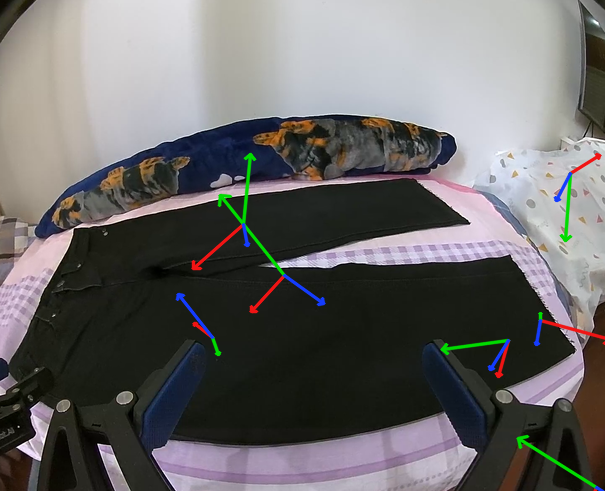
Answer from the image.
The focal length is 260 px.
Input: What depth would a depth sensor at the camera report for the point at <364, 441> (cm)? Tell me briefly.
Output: Maybe 18.9 cm.
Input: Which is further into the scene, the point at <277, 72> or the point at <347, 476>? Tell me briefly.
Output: the point at <277, 72>
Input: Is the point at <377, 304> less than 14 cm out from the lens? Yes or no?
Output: No
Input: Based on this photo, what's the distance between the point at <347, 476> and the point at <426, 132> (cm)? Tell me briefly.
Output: ~63.2 cm
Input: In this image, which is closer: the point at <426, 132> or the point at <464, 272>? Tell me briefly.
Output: Looks like the point at <464, 272>.
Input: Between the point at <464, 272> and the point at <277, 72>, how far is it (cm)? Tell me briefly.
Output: roughly 54.5 cm
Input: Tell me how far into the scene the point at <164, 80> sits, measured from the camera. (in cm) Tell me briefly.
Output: I'd estimate 45.2 cm.
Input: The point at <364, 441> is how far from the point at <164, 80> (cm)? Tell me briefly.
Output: About 73.9 cm, straight-line.
